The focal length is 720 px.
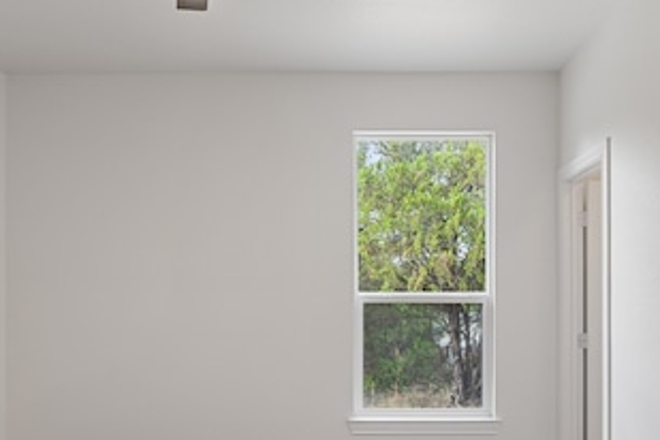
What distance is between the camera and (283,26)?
364 cm

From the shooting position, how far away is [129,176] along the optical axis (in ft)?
14.6

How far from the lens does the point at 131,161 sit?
4.45m

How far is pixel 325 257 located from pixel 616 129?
5.94 ft

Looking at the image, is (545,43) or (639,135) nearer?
(639,135)

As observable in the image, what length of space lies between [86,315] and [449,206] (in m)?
2.30

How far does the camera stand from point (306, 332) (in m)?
4.30

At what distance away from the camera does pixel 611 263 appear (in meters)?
3.30

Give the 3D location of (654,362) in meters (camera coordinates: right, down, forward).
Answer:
(1.30, 0.57, 2.78)

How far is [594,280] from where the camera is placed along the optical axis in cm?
417

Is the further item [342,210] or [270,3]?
[342,210]

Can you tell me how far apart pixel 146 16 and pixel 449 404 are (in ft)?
9.05

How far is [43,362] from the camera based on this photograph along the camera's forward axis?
14.3 feet

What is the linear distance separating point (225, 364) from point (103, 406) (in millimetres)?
776

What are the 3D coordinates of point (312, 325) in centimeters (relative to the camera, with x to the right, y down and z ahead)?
(-10, 64, 430)

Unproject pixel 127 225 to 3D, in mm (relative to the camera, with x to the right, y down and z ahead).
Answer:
(-1218, 41, 4414)

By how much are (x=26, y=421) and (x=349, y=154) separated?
252 centimetres

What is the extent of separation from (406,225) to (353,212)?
1.17 ft

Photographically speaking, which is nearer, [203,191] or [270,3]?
[270,3]

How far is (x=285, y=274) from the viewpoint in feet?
14.2

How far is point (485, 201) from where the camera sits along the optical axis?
4.40 metres
